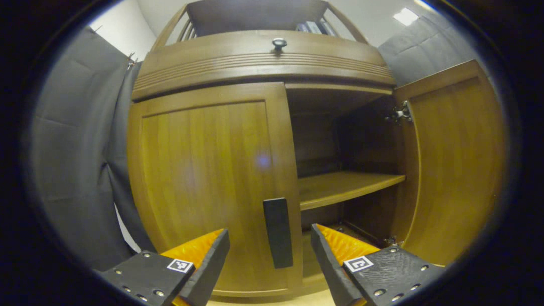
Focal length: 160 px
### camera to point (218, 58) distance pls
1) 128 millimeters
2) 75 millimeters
1

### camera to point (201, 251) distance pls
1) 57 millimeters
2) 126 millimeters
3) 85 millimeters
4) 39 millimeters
3

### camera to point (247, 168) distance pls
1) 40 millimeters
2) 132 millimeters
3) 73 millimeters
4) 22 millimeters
2

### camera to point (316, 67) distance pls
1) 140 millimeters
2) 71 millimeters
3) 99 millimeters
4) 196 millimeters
1

